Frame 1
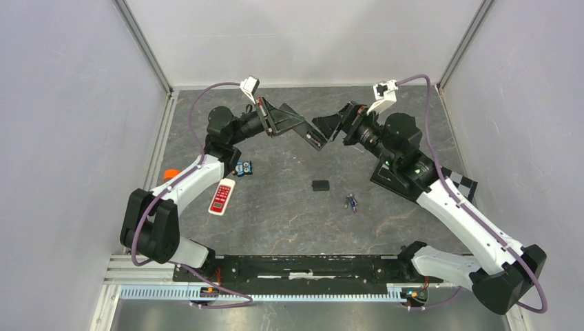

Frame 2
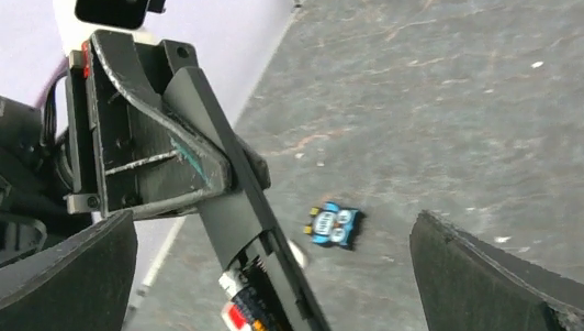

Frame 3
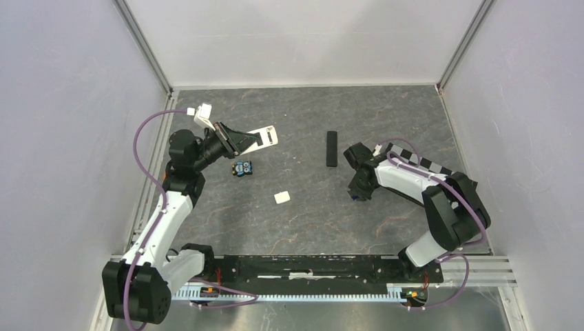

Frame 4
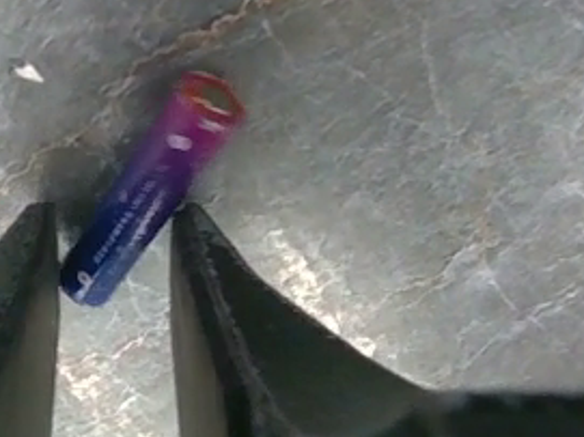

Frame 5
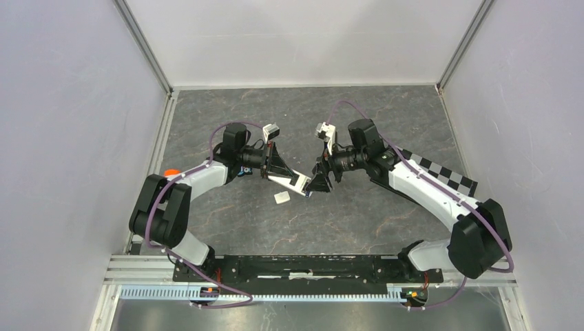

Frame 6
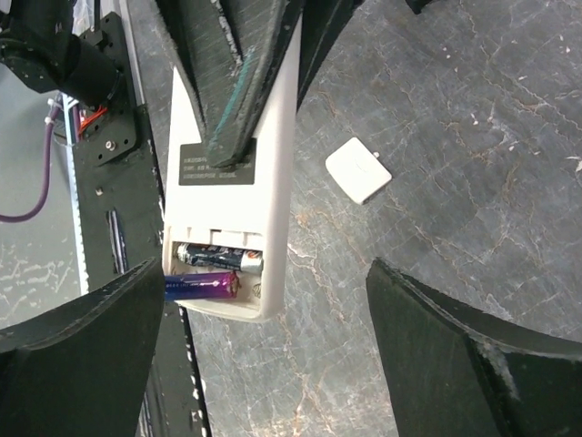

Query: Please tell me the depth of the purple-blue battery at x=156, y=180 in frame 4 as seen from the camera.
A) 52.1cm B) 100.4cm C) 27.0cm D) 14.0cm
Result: D) 14.0cm
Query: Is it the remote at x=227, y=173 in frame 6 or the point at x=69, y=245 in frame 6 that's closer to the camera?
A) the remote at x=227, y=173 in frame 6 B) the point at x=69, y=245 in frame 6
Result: A) the remote at x=227, y=173 in frame 6
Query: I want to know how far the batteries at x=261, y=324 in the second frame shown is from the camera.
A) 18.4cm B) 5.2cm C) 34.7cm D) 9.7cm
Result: A) 18.4cm
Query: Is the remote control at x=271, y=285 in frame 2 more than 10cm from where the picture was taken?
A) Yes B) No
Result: A) Yes
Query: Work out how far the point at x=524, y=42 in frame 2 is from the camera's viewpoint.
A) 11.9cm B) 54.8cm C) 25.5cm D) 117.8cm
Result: B) 54.8cm
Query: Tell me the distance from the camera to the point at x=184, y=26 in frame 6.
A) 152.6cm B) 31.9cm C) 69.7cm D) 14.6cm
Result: D) 14.6cm
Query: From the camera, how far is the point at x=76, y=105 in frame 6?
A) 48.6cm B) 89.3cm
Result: A) 48.6cm
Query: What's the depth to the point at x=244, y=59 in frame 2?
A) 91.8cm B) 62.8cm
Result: A) 91.8cm
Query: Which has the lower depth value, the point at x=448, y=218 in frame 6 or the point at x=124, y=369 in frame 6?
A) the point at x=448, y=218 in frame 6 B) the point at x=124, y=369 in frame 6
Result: B) the point at x=124, y=369 in frame 6
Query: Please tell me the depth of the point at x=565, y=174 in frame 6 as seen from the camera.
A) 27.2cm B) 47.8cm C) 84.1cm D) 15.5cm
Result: A) 27.2cm
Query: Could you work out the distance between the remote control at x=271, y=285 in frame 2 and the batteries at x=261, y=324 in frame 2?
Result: 1.6cm
